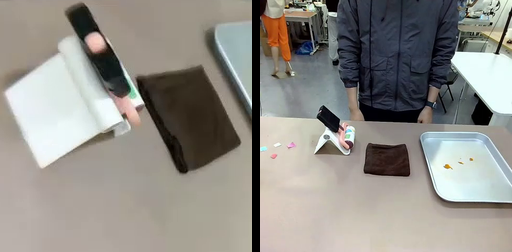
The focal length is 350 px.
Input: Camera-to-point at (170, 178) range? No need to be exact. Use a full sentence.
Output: From the lens, the point at (170, 178) is about 19 in away.
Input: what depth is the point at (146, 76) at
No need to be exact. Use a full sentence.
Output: The distance between the camera and the point at (146, 76) comes out to 21 in.
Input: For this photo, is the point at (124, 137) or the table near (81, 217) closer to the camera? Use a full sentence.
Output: Between the point at (124, 137) and the table near (81, 217), the lens is nearest to the table near (81, 217).
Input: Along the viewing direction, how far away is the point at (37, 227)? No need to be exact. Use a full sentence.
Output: In this image, the depth of the point at (37, 227) is roughly 14 in.
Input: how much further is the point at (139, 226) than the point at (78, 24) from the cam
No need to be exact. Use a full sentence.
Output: From the viewpoint, the point at (139, 226) is farther than the point at (78, 24) by approximately 5 in.
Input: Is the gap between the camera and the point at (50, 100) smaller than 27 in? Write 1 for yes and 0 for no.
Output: 1
